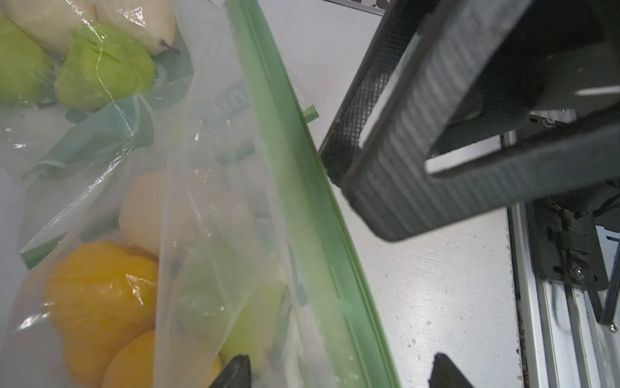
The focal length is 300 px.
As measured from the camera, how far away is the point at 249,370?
9.0 cm

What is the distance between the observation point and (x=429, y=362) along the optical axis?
24.4 cm

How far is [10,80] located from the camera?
0.247 metres

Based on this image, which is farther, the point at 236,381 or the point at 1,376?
the point at 1,376

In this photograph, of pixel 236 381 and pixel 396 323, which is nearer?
pixel 236 381

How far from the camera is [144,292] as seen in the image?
197 millimetres

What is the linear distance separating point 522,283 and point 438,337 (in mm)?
104

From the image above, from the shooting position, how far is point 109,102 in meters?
0.258

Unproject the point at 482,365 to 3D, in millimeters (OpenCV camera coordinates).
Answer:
(142, 132, 248)

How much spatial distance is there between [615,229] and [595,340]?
4.44 inches

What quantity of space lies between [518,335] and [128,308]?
30.9 cm

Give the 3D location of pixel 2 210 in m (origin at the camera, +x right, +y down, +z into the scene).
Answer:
(-0.258, 0.012, 0.254)

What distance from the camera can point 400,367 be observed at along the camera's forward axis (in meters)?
0.241

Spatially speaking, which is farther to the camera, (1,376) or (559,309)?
(559,309)

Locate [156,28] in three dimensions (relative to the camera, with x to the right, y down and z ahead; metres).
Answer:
(-0.139, -0.141, 0.268)

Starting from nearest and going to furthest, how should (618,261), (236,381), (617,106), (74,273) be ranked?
(617,106), (236,381), (74,273), (618,261)

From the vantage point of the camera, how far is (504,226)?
0.993 feet

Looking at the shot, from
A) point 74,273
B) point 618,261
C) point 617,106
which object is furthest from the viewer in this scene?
point 618,261

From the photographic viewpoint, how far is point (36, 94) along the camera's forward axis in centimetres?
26.1

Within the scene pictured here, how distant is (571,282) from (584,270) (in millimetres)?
15

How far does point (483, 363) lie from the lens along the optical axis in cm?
24.8

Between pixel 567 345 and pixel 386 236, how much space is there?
0.309 meters

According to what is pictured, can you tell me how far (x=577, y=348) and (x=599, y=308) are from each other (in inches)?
1.51
